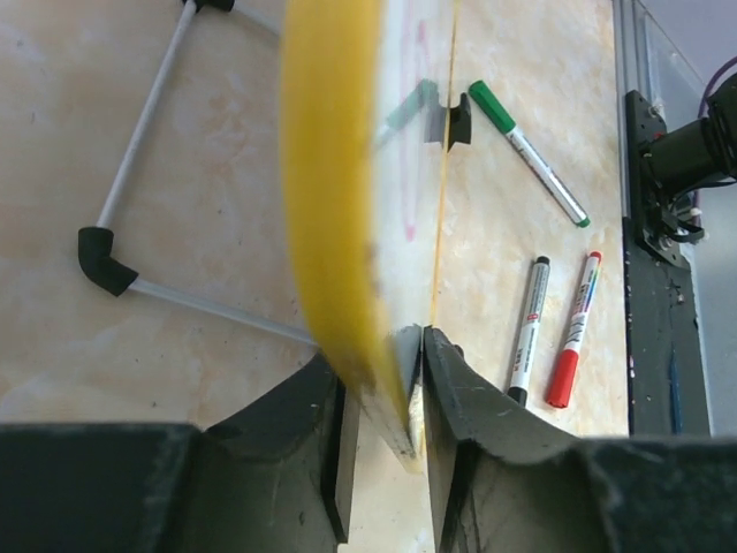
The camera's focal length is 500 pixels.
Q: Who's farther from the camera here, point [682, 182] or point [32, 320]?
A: point [682, 182]
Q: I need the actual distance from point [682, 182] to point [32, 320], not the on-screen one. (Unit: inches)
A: 20.2 in
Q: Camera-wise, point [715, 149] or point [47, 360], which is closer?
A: point [47, 360]
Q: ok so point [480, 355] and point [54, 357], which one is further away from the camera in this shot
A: point [480, 355]
